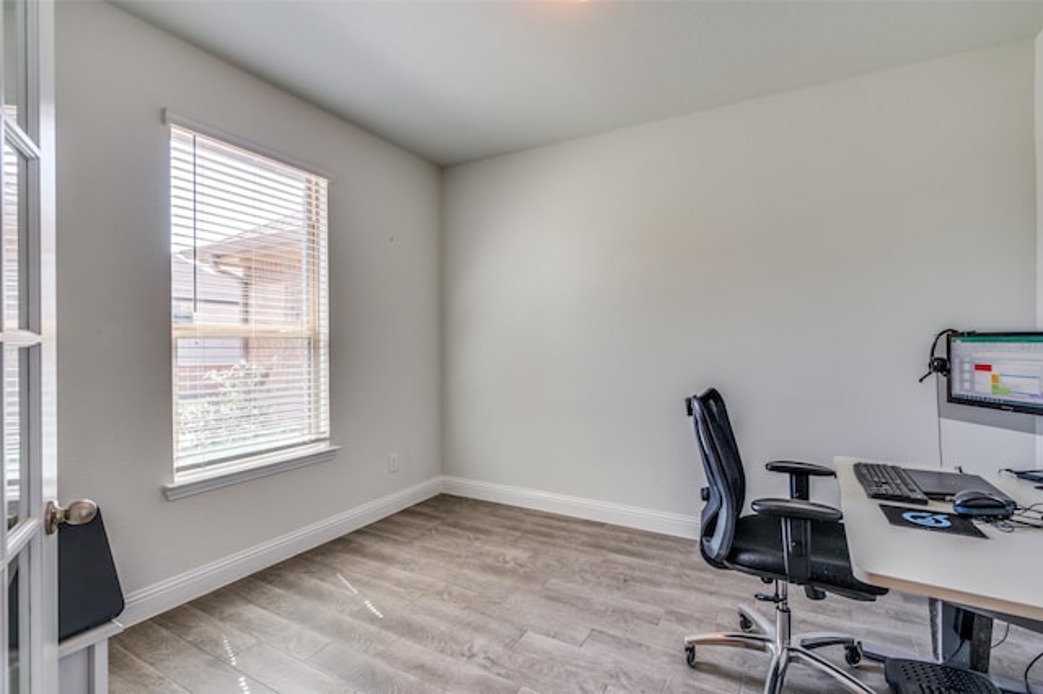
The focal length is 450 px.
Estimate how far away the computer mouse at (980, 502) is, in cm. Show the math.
Edge pixels: (952, 502), (1015, 506)
Real size ~ 18.2 cm
Size in the image = sqrt((1015 - 952)**2 + (506 - 502)**2) = 63 px
Distance = focal length * real size / size in the image = 450 * 18.2 / 63 = 130.0 cm
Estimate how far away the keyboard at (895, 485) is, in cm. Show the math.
Edge pixels: (853, 465), (927, 503)
Real size ~ 29.6 cm
Size in the image = sqrt((927 - 853)**2 + (503 - 465)**2) = 83 px
Distance = focal length * real size / size in the image = 450 * 29.6 / 83 = 160.5 cm
